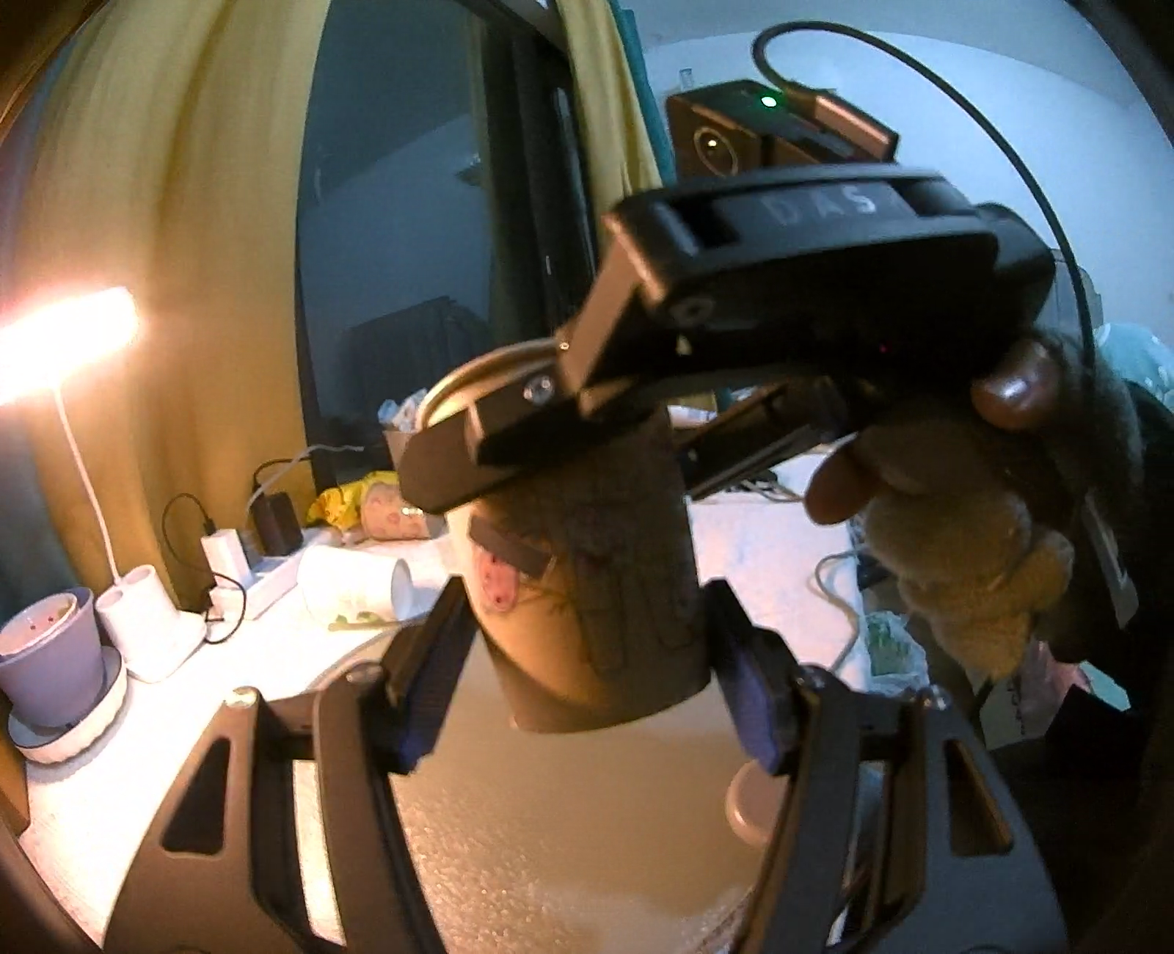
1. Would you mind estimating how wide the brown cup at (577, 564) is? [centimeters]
In reality, the brown cup at (577, 564) is 5.1 cm wide.
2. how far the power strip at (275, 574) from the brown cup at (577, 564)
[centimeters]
The Euclidean distance from the power strip at (275, 574) to the brown cup at (577, 564) measures 44.8 cm.
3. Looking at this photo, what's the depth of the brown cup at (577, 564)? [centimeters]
The brown cup at (577, 564) is at a depth of 8.8 cm.
